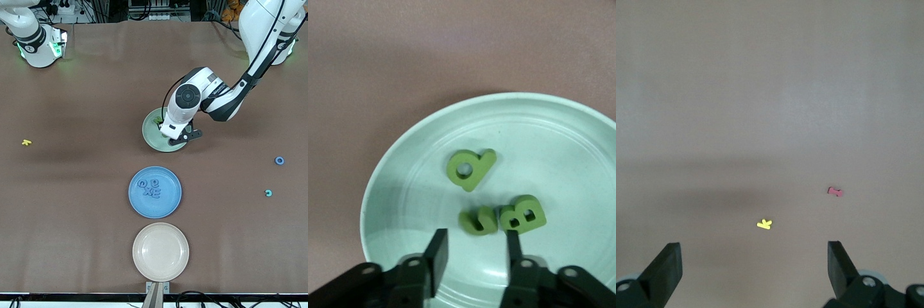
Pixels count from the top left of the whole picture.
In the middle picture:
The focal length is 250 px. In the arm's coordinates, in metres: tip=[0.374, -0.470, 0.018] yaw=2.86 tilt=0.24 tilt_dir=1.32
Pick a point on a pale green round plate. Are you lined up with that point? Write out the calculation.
Pale green round plate: pixel (605, 160)
Spot straight below the gripper: (477, 236)
Offset right in the picture ≈ 0.084 m
Offset up in the picture ≈ 0.056 m
Picture right, in the arm's axes = (cos(yaw), sin(yaw)) = (cos(2.86), sin(2.86)) = (-0.961, 0.278)
Picture up, in the arm's axes = (-sin(yaw), cos(yaw)) = (-0.278, -0.961)
Move = offset right × picture right + offset up × picture up = 0.084 × (-0.961, 0.278) + 0.056 × (-0.278, -0.961) = (-0.096, -0.030) m
Target = tip + move = (0.374, -0.470) + (-0.096, -0.030) = (0.278, -0.500) m
Distance to move = √((-0.096)² + (-0.030)²) = 0.101 m
Lined up (within 0.02 m)? 0.101 ≥ 0.02, so no
